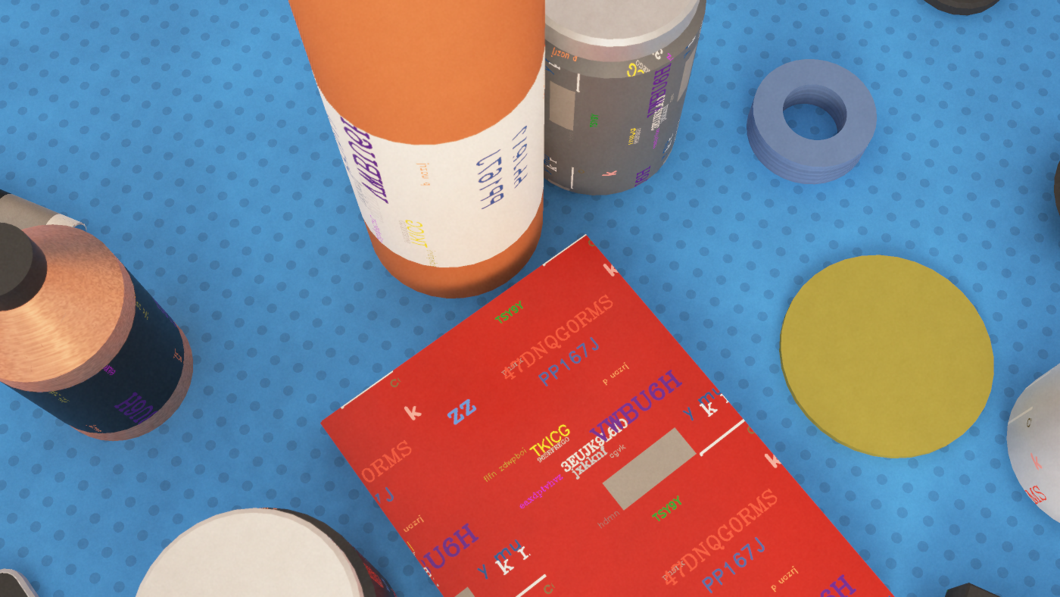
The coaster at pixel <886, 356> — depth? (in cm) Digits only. 53.2
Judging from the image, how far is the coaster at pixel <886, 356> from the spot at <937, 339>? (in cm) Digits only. 2.7
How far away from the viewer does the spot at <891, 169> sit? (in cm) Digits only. 57.2
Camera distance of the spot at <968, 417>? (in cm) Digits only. 52.1
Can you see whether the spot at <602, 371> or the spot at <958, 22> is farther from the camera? spot at <958, 22>
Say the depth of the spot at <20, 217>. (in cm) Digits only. 54.5
